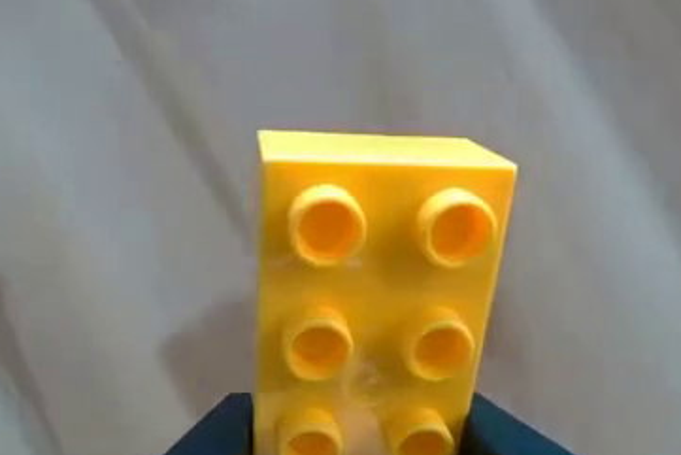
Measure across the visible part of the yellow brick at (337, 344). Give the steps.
Real span ≈ 2.9 cm
Opposite edges: (258, 343), (481, 348)
Apparent span = √((481 − 258)² + (348 − 343)²) = 223 px
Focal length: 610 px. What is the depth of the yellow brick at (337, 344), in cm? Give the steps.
Distance from the camera = focal length × real span / apparent span = 610 × 2.9 / 223 = 7.9 cm
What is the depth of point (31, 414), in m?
0.182
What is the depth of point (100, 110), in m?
0.169
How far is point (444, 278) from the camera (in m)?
0.078
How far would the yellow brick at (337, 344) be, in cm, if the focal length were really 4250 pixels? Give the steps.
Distance from the camera = focal length × real span / apparent span = 4250 × 2.9 / 223 = 55.3 cm
